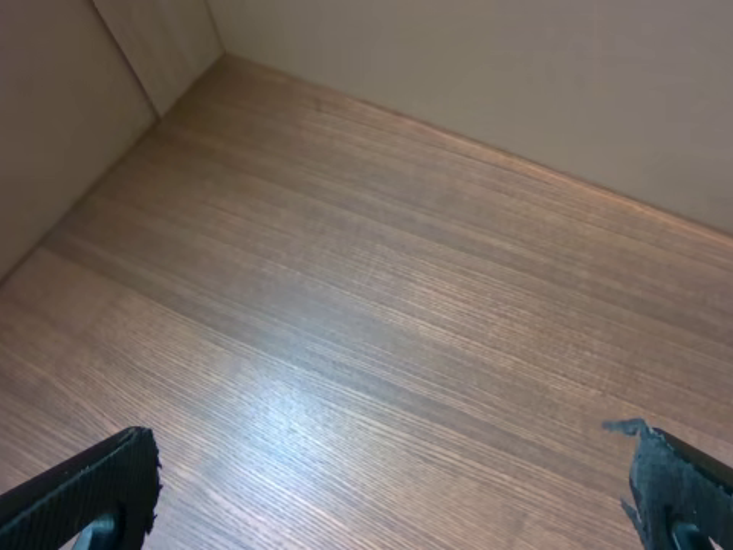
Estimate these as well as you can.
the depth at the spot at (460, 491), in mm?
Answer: Around 338mm
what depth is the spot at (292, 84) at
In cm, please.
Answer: Around 54.6cm
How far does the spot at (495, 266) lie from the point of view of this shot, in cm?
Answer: Around 41.6cm
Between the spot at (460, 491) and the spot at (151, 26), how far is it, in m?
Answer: Around 0.495m
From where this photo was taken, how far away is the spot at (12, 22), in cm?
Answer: Around 38.6cm
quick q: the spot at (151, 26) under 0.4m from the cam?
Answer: No
